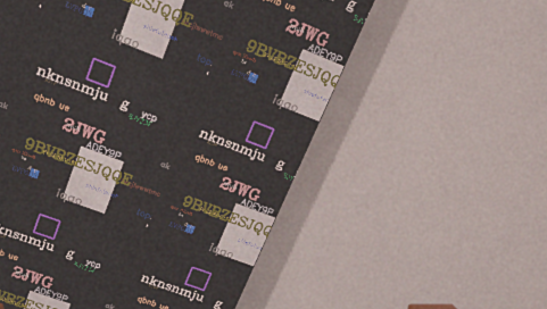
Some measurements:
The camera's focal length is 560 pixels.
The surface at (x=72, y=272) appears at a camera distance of 193 mm.
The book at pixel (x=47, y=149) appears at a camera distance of 182 mm.
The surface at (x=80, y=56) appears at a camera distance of 178 mm.
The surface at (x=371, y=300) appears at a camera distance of 238 mm.
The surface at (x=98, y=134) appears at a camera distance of 185 mm.
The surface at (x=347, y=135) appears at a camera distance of 220 mm.
